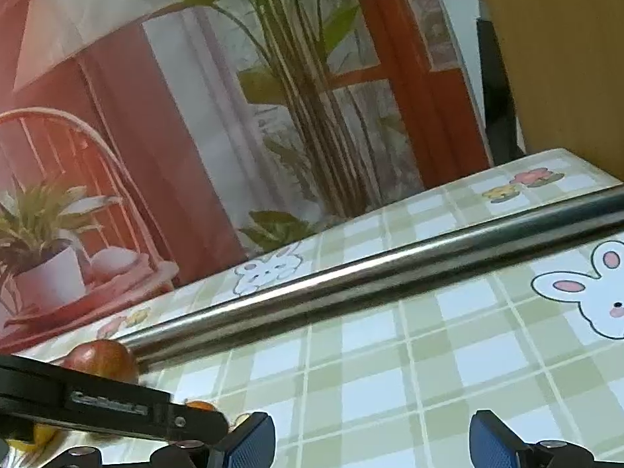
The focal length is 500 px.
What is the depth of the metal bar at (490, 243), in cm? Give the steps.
Physical span: about 3.3 cm
Opposite edges: (484, 222), (498, 268)
Span in the image = sqrt((498 - 484)^2 + (268 - 222)^2) = 48 px
Distance from the camera = focal length * physical span / span in the image = 500 * 3.3 / 48 = 34.4 cm
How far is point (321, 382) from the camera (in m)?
0.289
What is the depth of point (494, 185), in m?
0.458
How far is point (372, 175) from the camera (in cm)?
68.3
